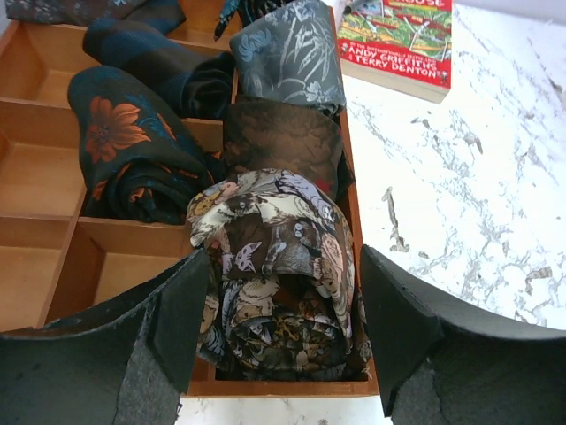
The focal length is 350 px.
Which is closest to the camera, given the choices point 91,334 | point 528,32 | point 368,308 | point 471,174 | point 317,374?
point 91,334

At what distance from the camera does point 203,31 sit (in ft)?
1.166

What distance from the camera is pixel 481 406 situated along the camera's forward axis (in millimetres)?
61

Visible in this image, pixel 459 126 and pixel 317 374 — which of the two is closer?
pixel 317 374

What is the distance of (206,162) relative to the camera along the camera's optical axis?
0.822ft

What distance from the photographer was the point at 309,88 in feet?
0.722

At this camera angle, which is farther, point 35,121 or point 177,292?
point 35,121

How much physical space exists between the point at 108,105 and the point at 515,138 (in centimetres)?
38.8

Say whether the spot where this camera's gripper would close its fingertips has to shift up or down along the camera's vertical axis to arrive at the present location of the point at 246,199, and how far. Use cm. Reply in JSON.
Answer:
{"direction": "up", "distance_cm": 2.5}

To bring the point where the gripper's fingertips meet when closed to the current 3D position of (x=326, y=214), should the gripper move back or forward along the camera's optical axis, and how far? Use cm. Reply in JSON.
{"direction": "forward", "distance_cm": 3.1}

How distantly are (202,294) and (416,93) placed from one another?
0.329m

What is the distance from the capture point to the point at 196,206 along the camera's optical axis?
184mm

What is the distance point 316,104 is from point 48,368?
0.201 meters

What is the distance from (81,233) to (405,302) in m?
0.187

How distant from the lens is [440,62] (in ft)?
1.228

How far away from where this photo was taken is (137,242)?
0.219m

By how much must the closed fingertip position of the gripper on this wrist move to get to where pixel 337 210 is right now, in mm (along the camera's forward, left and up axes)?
(45, -29, 21)

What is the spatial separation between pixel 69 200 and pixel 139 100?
0.361ft

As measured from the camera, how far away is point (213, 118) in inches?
10.23

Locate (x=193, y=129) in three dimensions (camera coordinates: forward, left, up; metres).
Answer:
(0.248, 0.068, 0.060)

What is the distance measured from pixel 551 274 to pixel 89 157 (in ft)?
1.170

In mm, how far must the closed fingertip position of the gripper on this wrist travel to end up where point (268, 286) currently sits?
18

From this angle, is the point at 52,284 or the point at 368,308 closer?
the point at 368,308

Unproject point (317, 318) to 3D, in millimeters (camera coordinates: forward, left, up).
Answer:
(167, -14, -50)

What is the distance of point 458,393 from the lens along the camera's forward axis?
0.065 m

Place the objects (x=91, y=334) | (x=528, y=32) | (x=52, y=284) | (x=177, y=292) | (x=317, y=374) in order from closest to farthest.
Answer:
1. (x=91, y=334)
2. (x=177, y=292)
3. (x=52, y=284)
4. (x=317, y=374)
5. (x=528, y=32)

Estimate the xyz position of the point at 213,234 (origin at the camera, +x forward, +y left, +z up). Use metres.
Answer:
(0.162, 0.035, -0.010)
